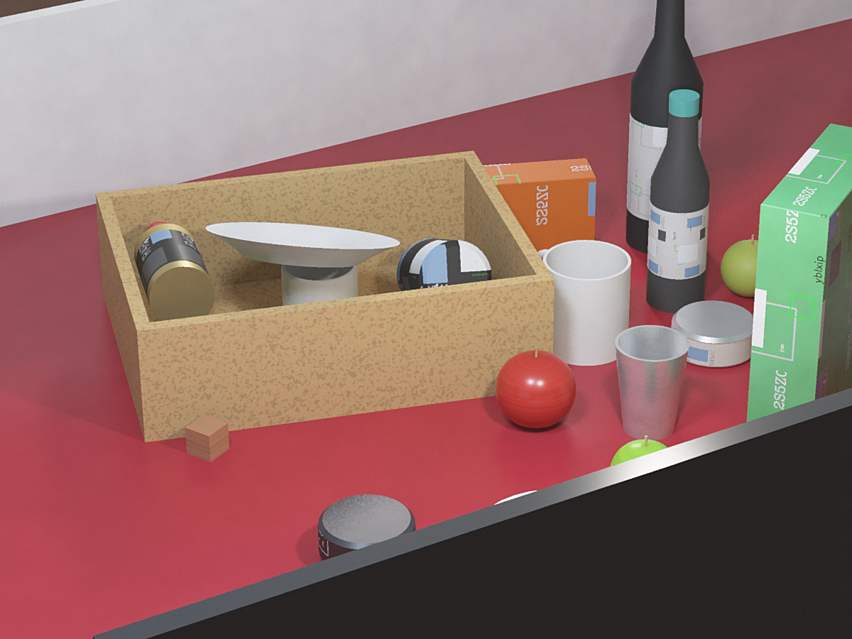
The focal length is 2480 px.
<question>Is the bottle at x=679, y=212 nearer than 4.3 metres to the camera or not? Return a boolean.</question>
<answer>True</answer>
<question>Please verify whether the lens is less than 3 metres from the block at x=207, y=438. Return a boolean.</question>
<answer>True</answer>
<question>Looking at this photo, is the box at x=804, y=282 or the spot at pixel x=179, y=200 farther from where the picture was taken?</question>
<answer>The spot at pixel x=179, y=200.</answer>
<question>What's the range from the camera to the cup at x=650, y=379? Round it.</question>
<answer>About 2.3 metres.</answer>
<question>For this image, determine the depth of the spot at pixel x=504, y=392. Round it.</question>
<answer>About 2.3 metres.</answer>
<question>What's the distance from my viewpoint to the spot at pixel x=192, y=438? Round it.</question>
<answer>About 2.3 metres.</answer>
